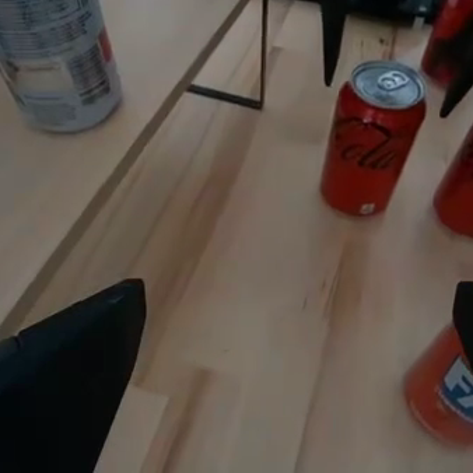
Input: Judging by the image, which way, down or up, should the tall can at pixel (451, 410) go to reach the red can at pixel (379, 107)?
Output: up
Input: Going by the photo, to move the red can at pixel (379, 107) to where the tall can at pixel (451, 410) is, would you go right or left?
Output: right
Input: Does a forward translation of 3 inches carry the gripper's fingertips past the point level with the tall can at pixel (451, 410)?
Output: no
